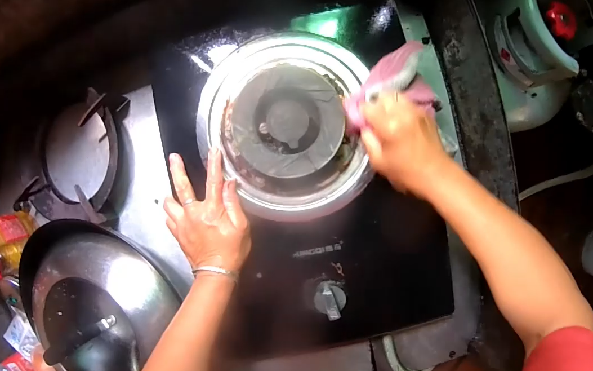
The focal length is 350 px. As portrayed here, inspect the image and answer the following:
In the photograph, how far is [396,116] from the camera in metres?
0.336

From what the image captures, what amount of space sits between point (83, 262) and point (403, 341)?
1.721 ft

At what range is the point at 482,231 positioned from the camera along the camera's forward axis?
0.301 meters

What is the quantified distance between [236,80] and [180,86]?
7.4cm

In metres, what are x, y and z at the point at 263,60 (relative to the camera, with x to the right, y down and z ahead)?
(-0.041, -0.156, 0.414)

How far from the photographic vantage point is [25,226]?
0.508m

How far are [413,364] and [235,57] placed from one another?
570mm

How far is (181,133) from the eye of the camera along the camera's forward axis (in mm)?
425

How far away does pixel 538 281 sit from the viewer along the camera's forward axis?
261 millimetres

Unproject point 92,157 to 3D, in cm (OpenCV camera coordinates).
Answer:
(-35.1, -4.5, 52.1)

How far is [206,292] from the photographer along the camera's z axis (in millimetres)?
377

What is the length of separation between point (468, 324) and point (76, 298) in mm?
633

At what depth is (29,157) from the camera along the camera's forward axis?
20.46 inches

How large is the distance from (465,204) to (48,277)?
57.3cm

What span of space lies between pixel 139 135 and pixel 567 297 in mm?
607

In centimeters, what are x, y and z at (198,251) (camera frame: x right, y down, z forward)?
(-11.7, 8.0, 40.1)

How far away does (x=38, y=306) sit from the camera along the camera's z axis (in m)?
0.421

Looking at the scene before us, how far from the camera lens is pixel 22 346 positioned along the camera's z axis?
1.618 feet
